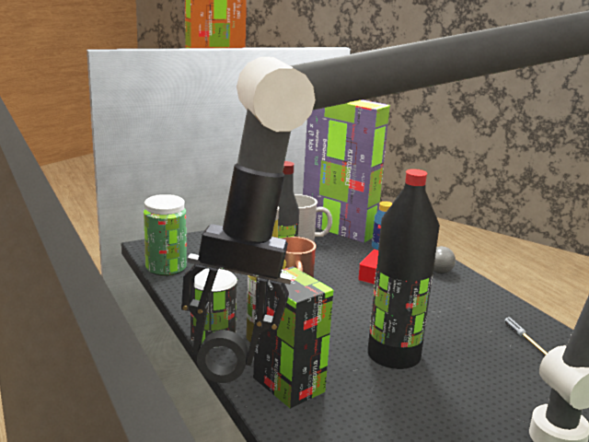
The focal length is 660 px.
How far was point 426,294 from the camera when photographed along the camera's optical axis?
100.2 centimetres

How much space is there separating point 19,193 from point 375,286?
66.2 centimetres

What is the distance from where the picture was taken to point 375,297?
102.8 cm

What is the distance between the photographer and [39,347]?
0.477m

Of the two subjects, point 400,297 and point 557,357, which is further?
point 400,297

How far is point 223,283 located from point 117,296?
699mm

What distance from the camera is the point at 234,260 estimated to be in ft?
2.066

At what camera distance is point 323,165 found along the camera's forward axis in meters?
1.504

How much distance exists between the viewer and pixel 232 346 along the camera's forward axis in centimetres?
66.1

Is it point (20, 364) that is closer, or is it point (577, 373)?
point (20, 364)

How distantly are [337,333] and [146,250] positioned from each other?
0.417 meters

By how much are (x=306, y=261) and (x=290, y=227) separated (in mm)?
91

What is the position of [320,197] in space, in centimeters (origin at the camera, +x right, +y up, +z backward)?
(6.1, 5.5, -153.4)

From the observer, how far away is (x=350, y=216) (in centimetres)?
149.9

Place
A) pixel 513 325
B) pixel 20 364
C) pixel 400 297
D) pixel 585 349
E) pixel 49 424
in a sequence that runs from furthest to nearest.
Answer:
1. pixel 513 325
2. pixel 400 297
3. pixel 585 349
4. pixel 20 364
5. pixel 49 424

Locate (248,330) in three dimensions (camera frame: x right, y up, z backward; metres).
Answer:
(-0.076, -0.179, -1.088)

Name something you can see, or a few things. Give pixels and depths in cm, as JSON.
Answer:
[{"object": "box", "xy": [346, 165], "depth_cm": 146.6}, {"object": "jar", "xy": [165, 235], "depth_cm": 125.9}, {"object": "bottle", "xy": [403, 276], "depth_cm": 97.7}]

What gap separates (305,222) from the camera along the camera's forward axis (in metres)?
1.413
